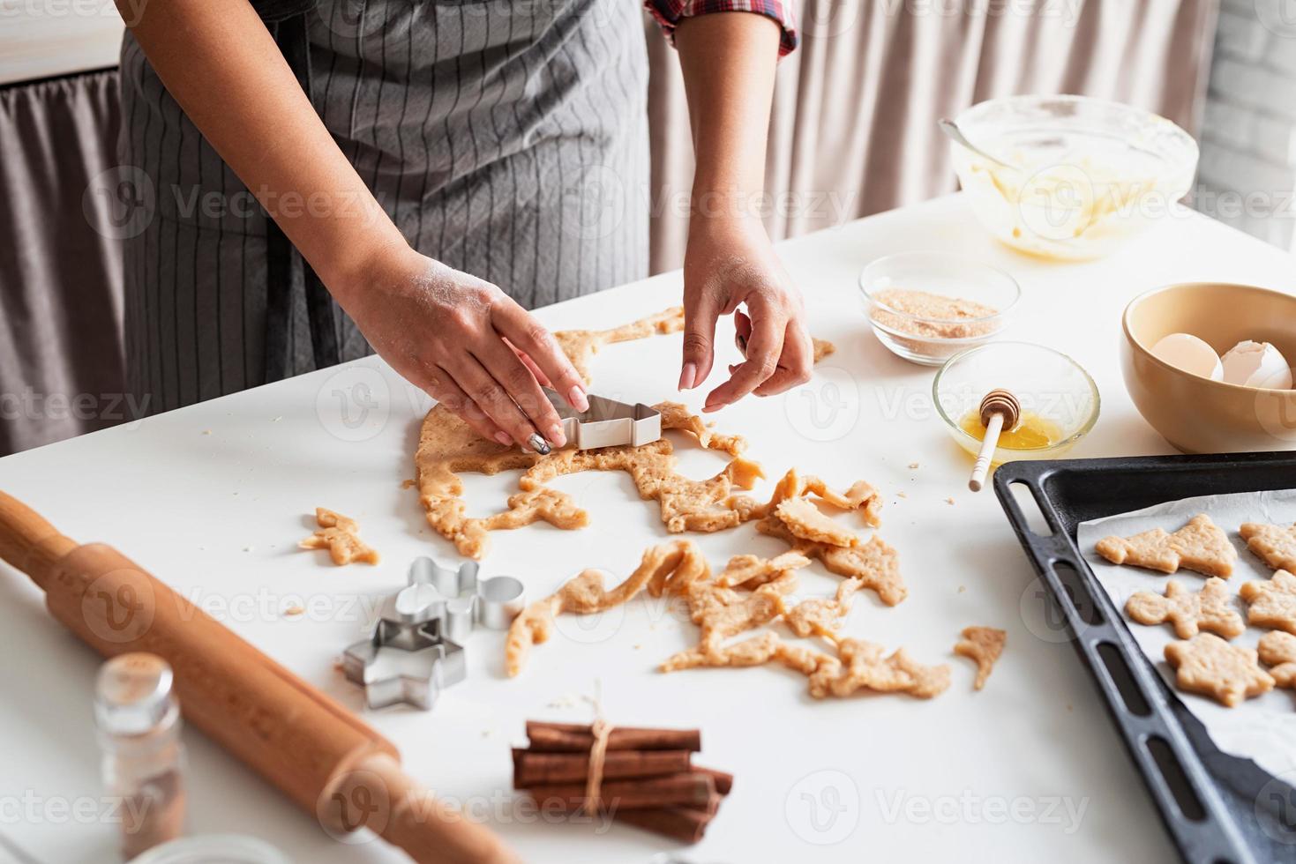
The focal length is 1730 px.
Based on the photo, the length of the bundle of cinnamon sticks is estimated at 0.11 metres.
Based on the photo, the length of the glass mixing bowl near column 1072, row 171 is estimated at 0.19 metres.
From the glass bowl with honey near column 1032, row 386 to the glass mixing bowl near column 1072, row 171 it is 0.26 metres.
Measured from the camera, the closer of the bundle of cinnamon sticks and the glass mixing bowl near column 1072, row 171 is the bundle of cinnamon sticks.
